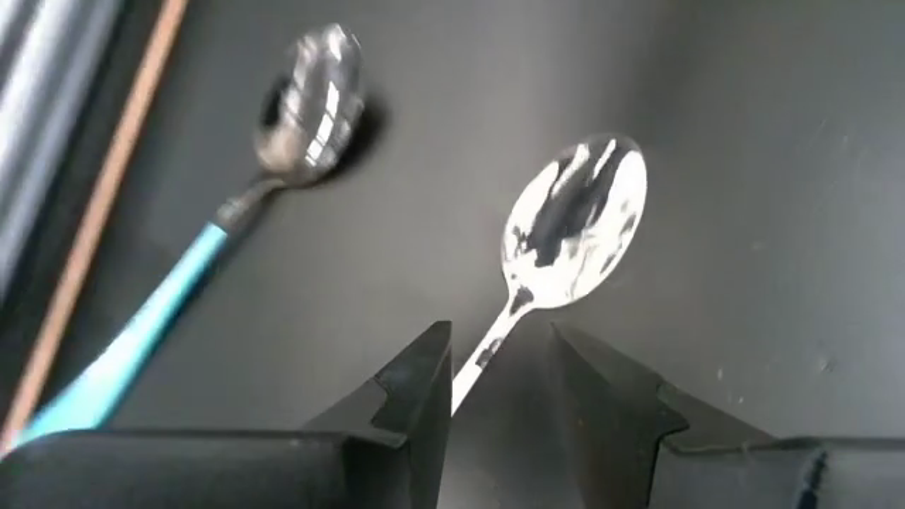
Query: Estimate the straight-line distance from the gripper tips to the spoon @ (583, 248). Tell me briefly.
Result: Straight-line range from the fingertips to the spoon @ (583, 248): 51 mm.
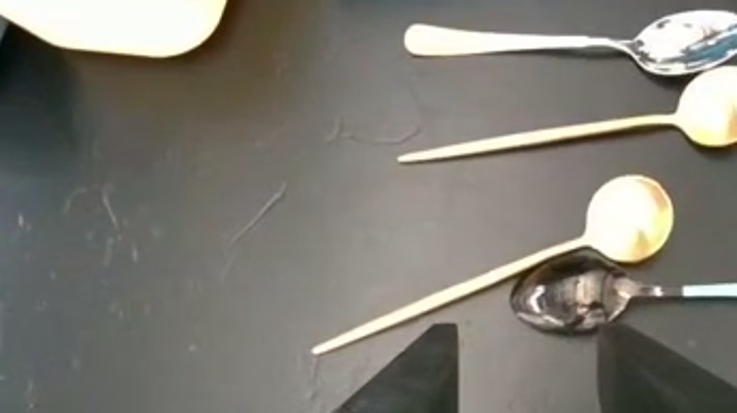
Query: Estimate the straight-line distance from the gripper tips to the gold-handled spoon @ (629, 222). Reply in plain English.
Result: Straight-line range from the fingertips to the gold-handled spoon @ (629, 222): 206 mm.
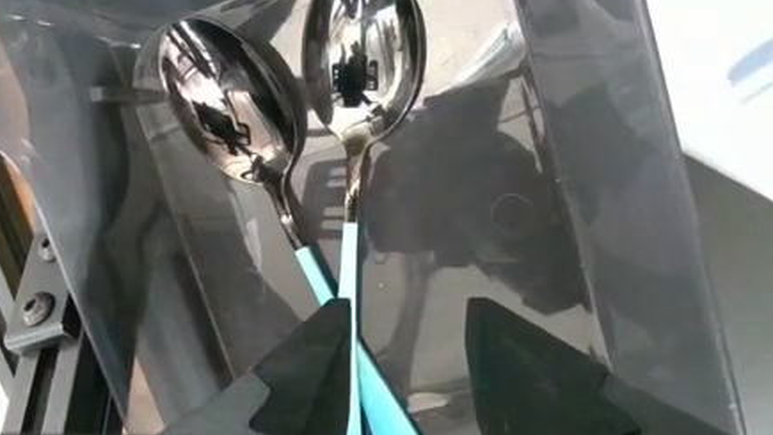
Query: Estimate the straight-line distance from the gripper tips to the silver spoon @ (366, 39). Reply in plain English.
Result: Straight-line range from the fingertips to the silver spoon @ (366, 39): 91 mm.
